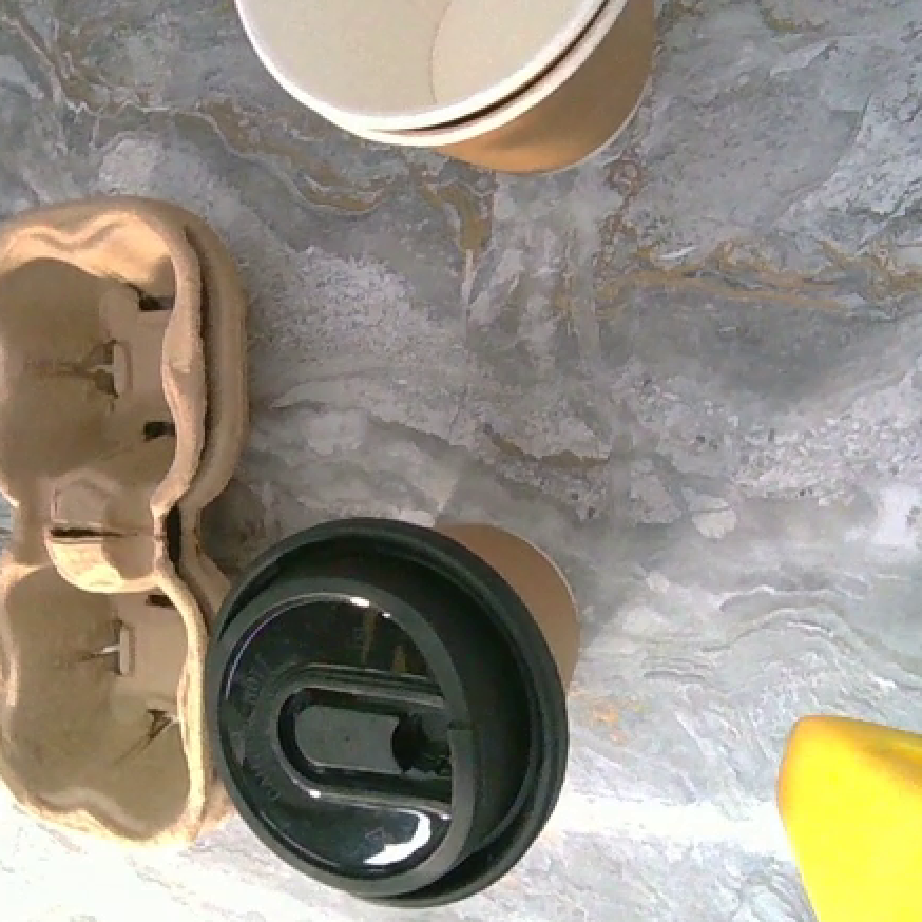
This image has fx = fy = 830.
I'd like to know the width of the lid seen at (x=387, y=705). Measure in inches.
3.2 in
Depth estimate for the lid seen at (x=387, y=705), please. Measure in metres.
0.172 m
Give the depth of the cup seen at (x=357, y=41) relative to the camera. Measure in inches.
7.0 in
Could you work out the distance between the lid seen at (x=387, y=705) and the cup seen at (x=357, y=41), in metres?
0.142 m
